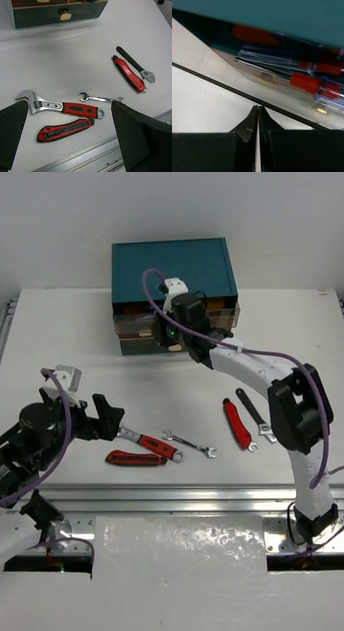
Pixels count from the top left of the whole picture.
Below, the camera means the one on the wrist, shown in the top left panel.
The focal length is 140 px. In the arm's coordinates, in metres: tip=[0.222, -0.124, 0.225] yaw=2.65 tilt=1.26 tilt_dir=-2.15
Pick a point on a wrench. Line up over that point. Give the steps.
Wrench: pixel (79, 109)
Going straight down, the gripper lands at: (48, 125)
Gap right in the picture: about 0.081 m
Gap up in the picture: about 0.046 m
Picture right, in the arm's axes = (cos(yaw), sin(yaw)) = (cos(2.65), sin(2.65)) = (-0.882, 0.472)
Picture up, in the arm's axes = (-sin(yaw), cos(yaw)) = (-0.472, -0.882)
Move = gap right * picture right + gap up * picture up = 0.081 * (-0.882, 0.472) + 0.046 * (-0.472, -0.882) = (-0.093, -0.002) m
Target = tip + move = (0.222, -0.124) + (-0.093, -0.002) = (0.129, -0.126) m
Distance to move = sqrt((-0.093)^2 + (-0.002)^2) = 0.093 m
Lined up before moving (within 0.02 m)? 0.093 >= 0.02, so no
